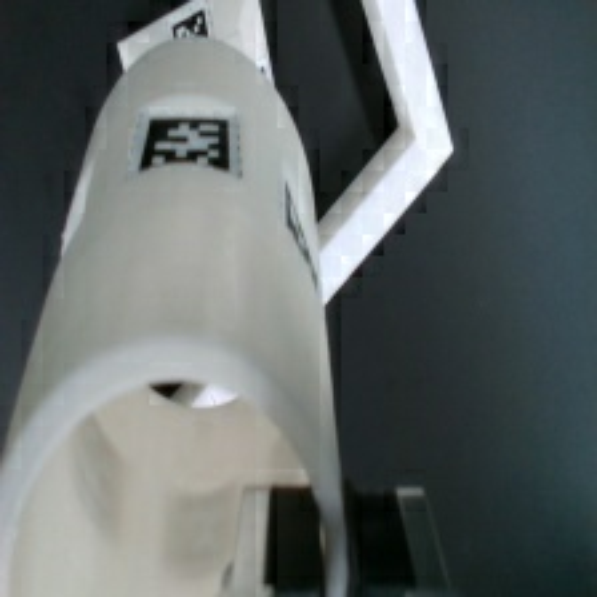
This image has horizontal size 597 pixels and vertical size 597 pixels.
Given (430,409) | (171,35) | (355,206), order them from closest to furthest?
(171,35) → (355,206) → (430,409)

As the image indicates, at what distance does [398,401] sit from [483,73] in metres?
0.154

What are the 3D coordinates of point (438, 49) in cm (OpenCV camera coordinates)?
(9.5, -9.6, 29.4)

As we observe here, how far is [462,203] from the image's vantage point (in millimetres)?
321

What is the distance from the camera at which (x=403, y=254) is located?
321mm

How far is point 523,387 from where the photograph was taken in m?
0.366

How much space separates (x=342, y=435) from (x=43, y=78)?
0.252 metres

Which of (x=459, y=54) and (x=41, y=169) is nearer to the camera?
(x=41, y=169)

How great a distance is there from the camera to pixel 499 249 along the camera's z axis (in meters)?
0.334

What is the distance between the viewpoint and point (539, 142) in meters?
0.322

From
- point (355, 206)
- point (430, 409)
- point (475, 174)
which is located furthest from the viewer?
point (430, 409)

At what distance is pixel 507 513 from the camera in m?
0.392

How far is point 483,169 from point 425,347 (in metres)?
0.089

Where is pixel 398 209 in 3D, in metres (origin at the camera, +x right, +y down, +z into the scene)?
(0.063, -0.031, 0.279)

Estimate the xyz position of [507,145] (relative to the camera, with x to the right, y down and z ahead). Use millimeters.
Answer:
(154, -63, 318)

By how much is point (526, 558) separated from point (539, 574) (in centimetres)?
2.2

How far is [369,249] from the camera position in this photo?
0.280 m

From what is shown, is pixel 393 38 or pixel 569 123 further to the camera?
pixel 569 123

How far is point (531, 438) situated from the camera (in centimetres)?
37.9

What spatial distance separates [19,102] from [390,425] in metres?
0.292

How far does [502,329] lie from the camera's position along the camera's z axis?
0.350 meters

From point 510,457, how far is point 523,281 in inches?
3.75

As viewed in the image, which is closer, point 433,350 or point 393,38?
point 393,38
